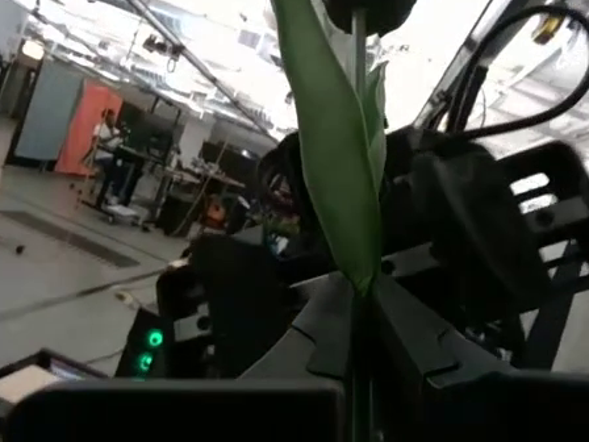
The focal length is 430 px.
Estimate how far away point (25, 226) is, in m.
3.94
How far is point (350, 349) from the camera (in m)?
0.07
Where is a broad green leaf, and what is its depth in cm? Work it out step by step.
Position in the image: (331, 153)
Opposite edges: (299, 141), (366, 127)
Size in pixels = sqrt((366 - 299)**2 + (141 - 127)**2) = 68 px
Actual size ~ 1.6 cm
Distance = focal length * actual size / size in pixels = 430 * 1.6 / 68 = 10.1 cm
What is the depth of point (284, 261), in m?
0.17
